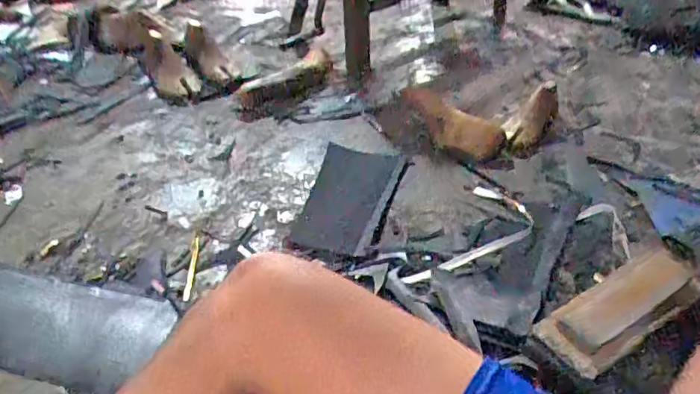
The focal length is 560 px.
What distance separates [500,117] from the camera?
1200 millimetres

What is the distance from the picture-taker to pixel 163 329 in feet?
2.304

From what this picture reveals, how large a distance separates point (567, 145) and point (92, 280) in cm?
80.7

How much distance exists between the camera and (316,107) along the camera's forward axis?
1.086 meters

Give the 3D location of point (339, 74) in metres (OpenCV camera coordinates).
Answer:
(-0.025, -0.282, 1.295)

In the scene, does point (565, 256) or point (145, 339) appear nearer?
point (145, 339)

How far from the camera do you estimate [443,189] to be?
927mm

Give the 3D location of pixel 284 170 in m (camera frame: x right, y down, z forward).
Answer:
(-0.114, -0.046, 0.983)

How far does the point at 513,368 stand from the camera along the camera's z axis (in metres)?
0.394

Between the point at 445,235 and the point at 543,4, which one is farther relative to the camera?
the point at 543,4

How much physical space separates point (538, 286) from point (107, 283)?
1.910 feet

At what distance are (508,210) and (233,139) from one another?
19.54 inches

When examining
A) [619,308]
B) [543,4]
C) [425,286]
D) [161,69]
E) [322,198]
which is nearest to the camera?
[619,308]

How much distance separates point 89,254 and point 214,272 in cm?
16.9

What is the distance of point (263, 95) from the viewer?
1.101m

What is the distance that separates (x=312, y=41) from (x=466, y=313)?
2.374 feet

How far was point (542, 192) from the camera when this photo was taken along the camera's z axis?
0.973 m

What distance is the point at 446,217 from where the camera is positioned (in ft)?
2.929

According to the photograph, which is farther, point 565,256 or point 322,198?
point 322,198

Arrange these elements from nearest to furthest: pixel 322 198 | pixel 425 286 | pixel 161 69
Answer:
pixel 425 286 → pixel 322 198 → pixel 161 69

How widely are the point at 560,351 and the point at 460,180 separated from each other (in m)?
0.366

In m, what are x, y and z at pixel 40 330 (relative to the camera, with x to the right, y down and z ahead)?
(-0.361, 0.155, 0.658)

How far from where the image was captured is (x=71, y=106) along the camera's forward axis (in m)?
1.066
